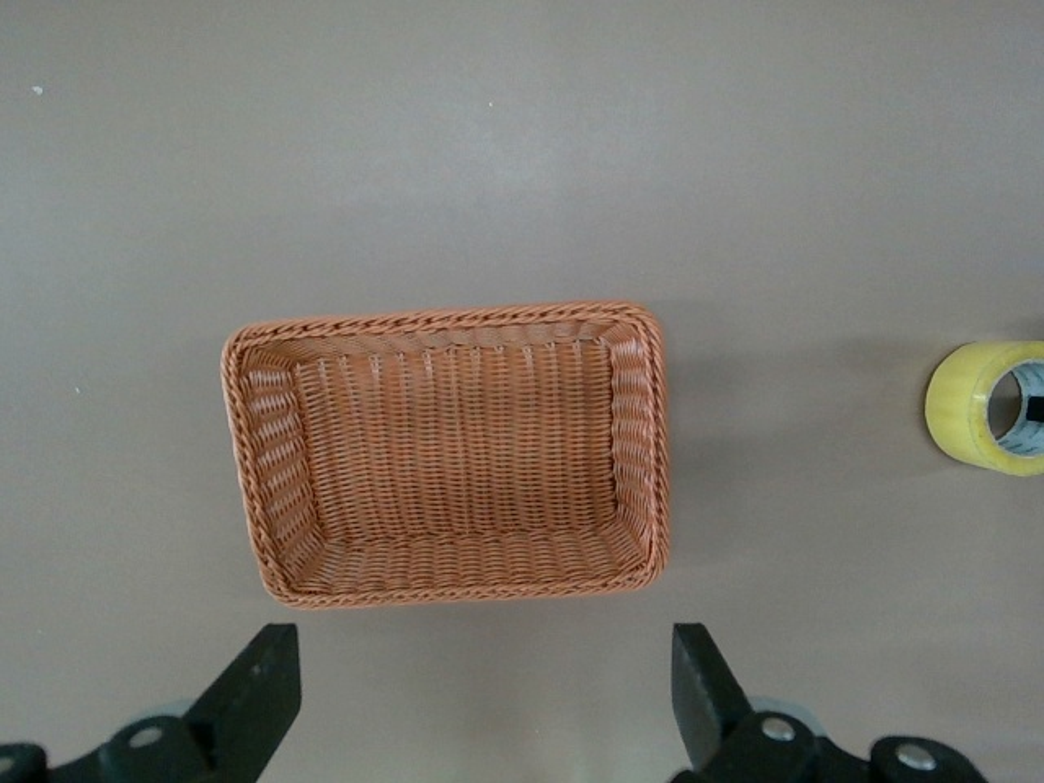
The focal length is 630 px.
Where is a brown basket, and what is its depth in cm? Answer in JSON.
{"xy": [654, 424], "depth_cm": 49.9}
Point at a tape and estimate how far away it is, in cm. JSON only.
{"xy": [981, 410], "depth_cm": 51.3}
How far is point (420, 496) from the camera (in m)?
0.570
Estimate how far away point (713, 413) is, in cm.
56.0
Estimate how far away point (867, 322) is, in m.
0.543
